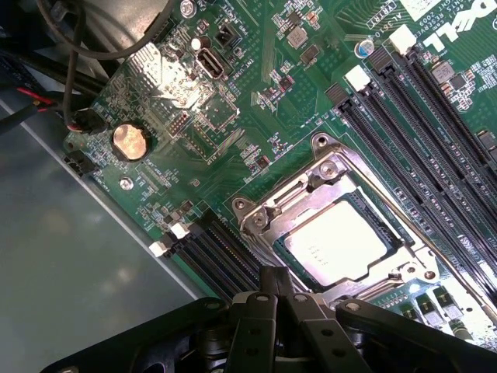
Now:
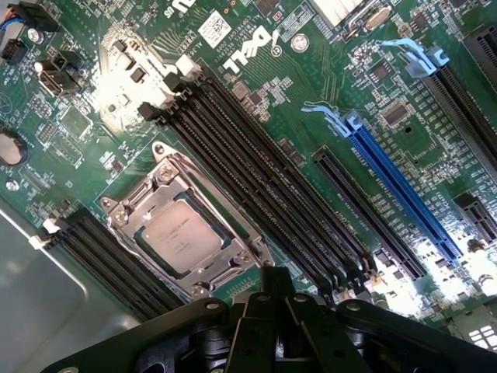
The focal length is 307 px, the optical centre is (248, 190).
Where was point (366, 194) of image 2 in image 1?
out of view
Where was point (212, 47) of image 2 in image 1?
[414, 19]
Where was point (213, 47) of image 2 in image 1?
[415, 19]
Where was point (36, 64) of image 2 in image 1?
[195, 41]
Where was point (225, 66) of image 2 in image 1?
[426, 43]
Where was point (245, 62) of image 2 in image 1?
[453, 38]
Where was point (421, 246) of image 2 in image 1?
out of view
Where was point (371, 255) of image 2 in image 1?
out of view
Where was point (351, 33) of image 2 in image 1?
out of view
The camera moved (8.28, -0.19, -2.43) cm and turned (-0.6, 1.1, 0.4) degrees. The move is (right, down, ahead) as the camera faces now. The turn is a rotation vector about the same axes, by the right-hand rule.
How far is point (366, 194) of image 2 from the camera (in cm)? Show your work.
Same point in image 1: out of view, so can't triangulate
Estimated depth ≈ 16.2 cm
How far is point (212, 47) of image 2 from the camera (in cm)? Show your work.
Same point in image 1: (414, 19)
Lens distortion: small
With the camera's turn undone = (414, 19) rotated by (0.6, -1.1, -0.4) degrees = (406, 15)
Disparity in x = 406 - 212 = 194 px
Pixels from centre = 406 - 248 = 158 px
Depth = (focal length * move right - pixels from centre * move ahead) / disparity = (307 * 8.28 - 158 * (-2.43)) / 194 = (2541.96 - (-383.94)) / 194 = 2925.9 / 194 = 15.1 cm
